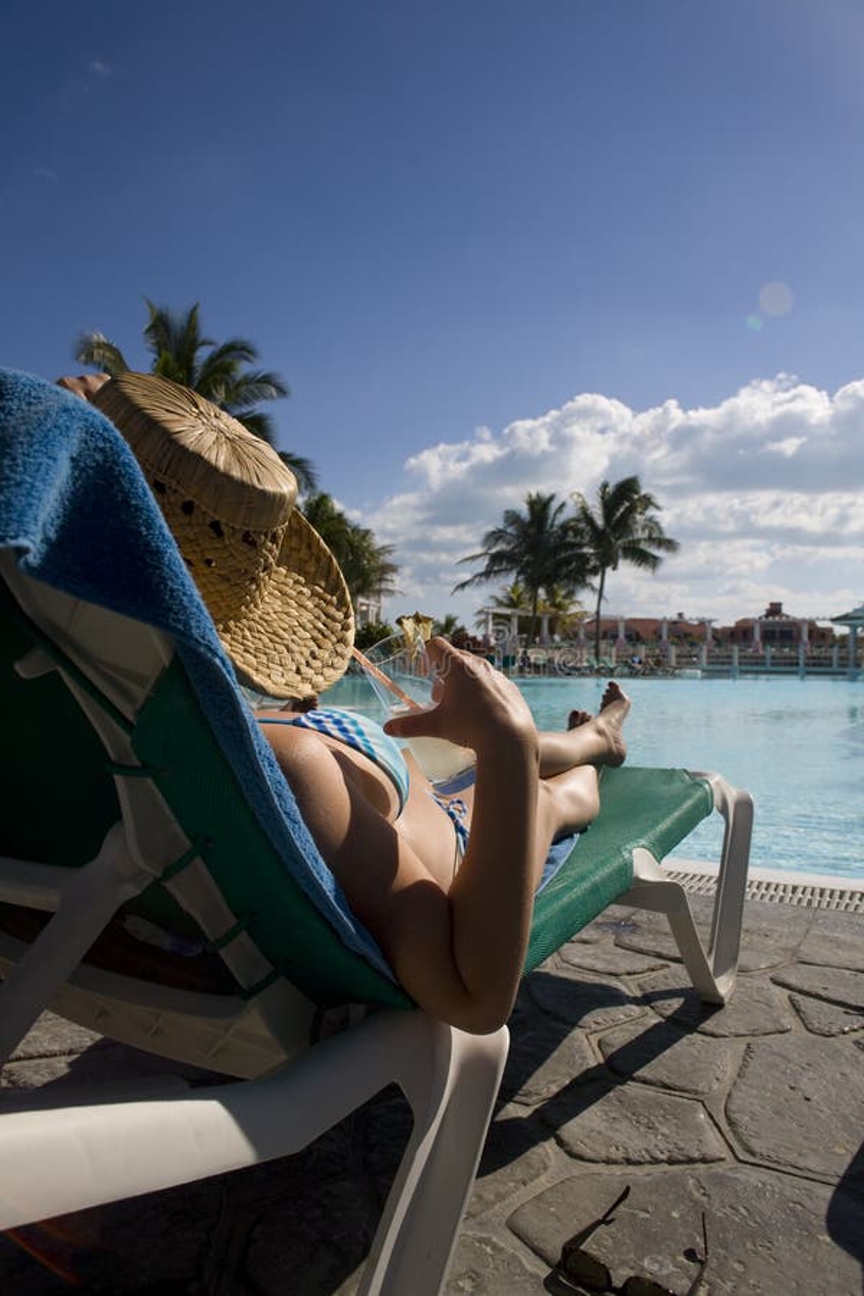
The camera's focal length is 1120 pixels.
Operator: How far back from the lens is the straw sun hat?
A: 59.2 cm
B: 99.0 cm
C: 277.4 cm
D: 165.8 cm
Robot: B
Operator: Answer this for the image: the spot at x=203, y=470 closer to the camera than the spot at x=169, y=703?
A: No
B: Yes
Robot: A
Operator: If I'm looking through this camera, how far away is the striped bikini top?
A: 103.1 cm
B: 22.3 cm
C: 221.8 cm
D: 47.9 cm
Robot: A
Operator: Estimate how far from the lens the drinking glass is.
A: 108.1 cm
B: 61.0 cm
C: 19.4 cm
D: 34.4 cm
Robot: A
Operator: please estimate depth for the spot at x=143, y=840
A: 20.7 cm
B: 40.6 cm
C: 155.6 cm
D: 79.4 cm
Robot: D
Operator: Would you say the spot at x=259, y=926 sits under 68 cm away from the camera?
A: Yes
B: No
Robot: B
Operator: Determine the distance from the drinking glass seen at x=414, y=693 to the spot at x=143, y=840.
A: 35.5 cm
B: 62.0 cm
Robot: A
